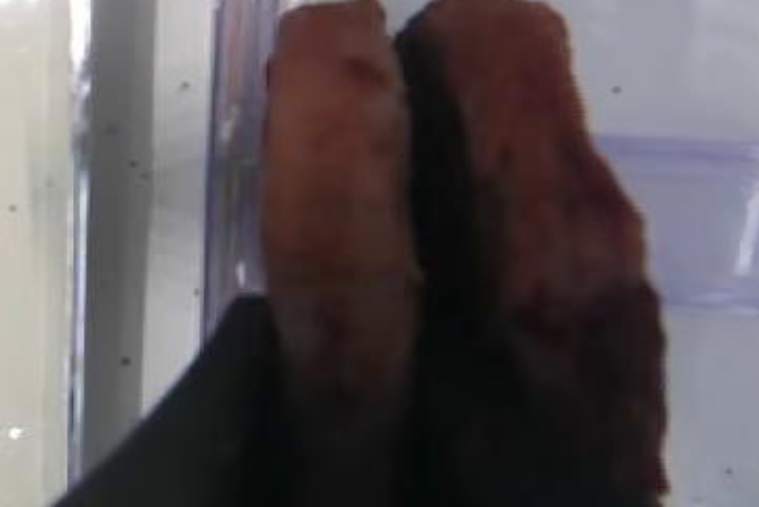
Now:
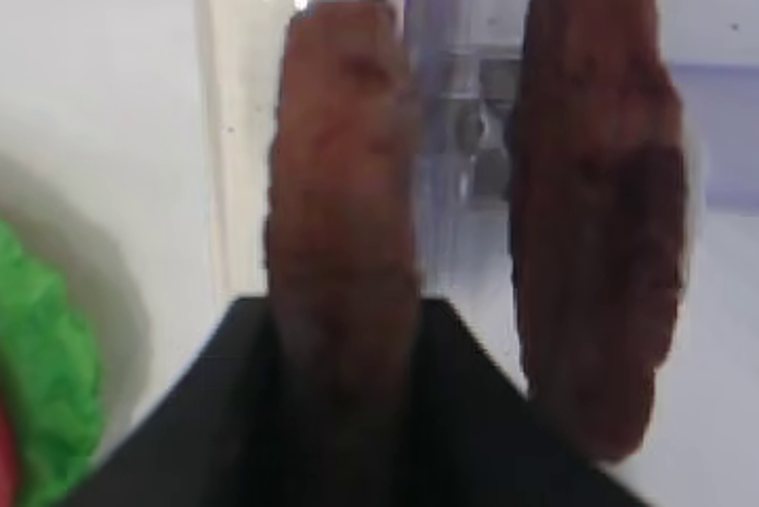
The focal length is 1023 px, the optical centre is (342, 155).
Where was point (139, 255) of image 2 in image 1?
out of view
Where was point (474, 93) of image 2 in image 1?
hidden
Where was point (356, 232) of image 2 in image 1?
moved
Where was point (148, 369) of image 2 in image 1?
out of view
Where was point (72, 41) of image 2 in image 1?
out of view
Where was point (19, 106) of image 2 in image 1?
out of view
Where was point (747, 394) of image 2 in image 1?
out of view
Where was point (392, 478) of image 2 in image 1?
on the gripper
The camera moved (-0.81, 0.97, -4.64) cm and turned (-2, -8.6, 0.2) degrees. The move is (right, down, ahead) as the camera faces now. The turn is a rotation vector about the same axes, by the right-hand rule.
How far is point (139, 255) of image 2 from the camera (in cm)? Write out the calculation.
In image 1: out of view, so can't triangulate
Depth ~ 25.0 cm
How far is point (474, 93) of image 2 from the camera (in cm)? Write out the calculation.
In image 1: hidden, so can't triangulate
Depth ~ 23.7 cm
